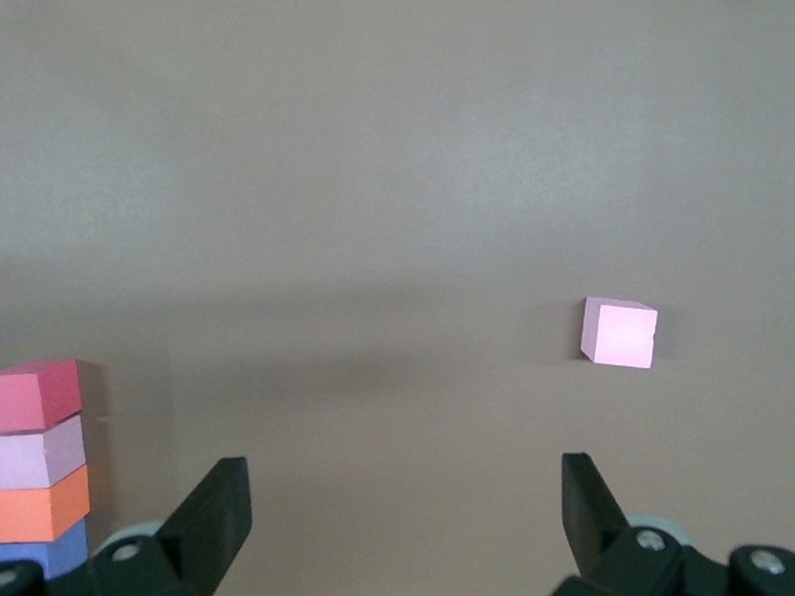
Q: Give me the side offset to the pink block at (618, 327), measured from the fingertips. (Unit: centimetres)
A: I'd say 19.6 cm to the right.
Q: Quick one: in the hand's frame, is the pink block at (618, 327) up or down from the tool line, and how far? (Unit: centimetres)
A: Move 4.5 cm down.
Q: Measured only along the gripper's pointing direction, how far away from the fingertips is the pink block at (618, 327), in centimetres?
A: It's 37.9 cm.
